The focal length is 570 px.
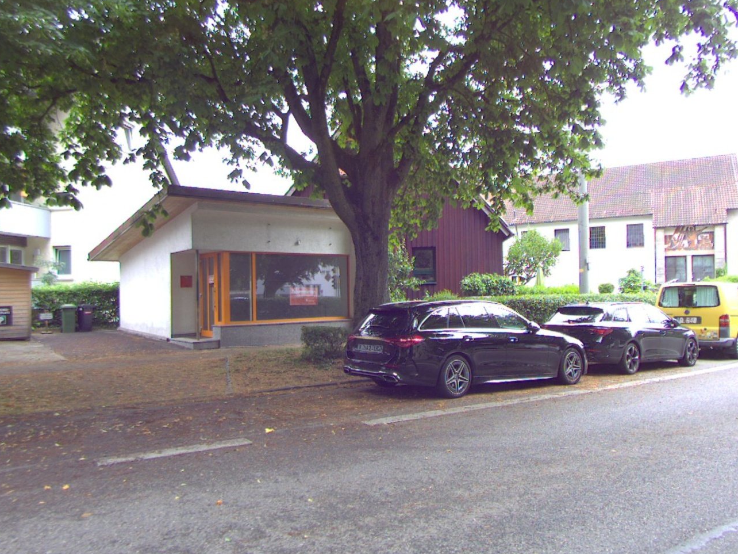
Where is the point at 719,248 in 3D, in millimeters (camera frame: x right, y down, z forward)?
(31156, -2401, 53152)

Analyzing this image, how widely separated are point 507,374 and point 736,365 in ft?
22.0

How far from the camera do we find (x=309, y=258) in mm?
19529

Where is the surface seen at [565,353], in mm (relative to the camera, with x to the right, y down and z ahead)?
(3468, 1310, 10344)

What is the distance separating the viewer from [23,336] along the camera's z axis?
15.8m

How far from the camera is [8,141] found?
1039 cm

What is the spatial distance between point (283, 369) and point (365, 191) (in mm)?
3826

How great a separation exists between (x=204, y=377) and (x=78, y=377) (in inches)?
84.6

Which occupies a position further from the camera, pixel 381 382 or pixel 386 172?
pixel 386 172

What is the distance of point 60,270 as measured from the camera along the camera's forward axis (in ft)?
69.3

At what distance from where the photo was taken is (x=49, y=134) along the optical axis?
35.4ft

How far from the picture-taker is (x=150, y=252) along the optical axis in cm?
1671

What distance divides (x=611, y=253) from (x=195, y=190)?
51343mm

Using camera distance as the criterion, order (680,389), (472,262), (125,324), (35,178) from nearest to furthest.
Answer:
1. (680,389)
2. (35,178)
3. (125,324)
4. (472,262)

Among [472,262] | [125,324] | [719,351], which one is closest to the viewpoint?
[719,351]

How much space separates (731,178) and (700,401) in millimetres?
55309

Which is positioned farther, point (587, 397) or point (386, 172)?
point (386, 172)

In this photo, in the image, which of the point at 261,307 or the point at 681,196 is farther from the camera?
the point at 681,196

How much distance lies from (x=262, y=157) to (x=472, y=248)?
14.2 meters

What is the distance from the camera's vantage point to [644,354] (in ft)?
41.9

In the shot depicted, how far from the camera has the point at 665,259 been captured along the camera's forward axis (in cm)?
5377

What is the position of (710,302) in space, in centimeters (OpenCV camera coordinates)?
(874, 63, 1526)

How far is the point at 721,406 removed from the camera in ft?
26.5
